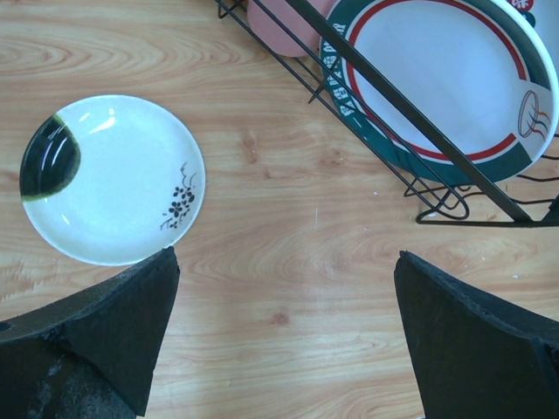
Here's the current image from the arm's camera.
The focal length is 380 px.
the surface at [130, 88] depth from viewpoint (cm) = 36.1
more distant of the surface at [383, 30] / the surface at [238, 326] = surface at [238, 326]
depth of the surface at [41, 289] (cm) = 32.8
sensor-to-surface at [332, 121] distance (cm) = 39.7
distance from camera to the surface at [130, 106] (cm) = 34.5
